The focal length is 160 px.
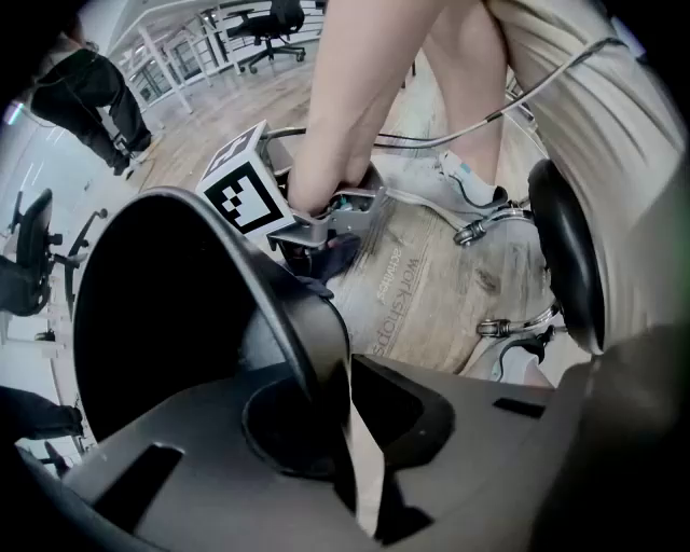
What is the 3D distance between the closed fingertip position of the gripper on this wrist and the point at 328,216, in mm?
120

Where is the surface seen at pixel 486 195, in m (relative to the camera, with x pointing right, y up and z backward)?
(0.259, 0.147, -0.229)

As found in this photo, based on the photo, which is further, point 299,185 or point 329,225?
point 329,225

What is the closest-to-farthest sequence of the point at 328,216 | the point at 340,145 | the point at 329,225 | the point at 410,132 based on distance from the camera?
the point at 340,145
the point at 328,216
the point at 329,225
the point at 410,132

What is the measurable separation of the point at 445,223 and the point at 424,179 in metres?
0.112

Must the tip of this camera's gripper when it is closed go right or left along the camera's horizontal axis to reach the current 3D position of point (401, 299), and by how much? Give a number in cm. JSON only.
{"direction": "right", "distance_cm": 9.1}

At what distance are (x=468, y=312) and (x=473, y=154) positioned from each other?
0.294 meters

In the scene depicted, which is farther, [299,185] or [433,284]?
[433,284]

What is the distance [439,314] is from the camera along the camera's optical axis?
0.275m

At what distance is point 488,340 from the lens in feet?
0.788

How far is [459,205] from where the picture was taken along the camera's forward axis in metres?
0.266

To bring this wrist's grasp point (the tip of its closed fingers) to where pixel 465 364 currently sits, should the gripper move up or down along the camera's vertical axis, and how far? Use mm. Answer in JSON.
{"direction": "down", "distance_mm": 120}

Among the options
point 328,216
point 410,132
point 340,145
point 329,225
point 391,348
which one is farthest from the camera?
point 410,132

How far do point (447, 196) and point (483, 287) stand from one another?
20.4 centimetres

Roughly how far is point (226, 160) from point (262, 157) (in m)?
0.027

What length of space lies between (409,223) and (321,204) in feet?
0.793

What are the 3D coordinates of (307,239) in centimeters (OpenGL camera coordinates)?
(-3.7, 3.3, -15.0)

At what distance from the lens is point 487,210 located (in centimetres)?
24.4

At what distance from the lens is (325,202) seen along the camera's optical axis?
0.470 feet

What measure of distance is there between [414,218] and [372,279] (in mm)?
169

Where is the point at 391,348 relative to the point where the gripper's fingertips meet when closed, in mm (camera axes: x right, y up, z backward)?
(70, -74, -152)

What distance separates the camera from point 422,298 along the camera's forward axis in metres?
0.283

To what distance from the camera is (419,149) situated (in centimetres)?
39.2

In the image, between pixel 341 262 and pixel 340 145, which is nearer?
pixel 340 145

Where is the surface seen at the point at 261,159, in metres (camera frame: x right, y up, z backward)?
(-0.060, 0.082, -0.093)

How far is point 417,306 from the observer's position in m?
0.279

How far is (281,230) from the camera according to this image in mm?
142
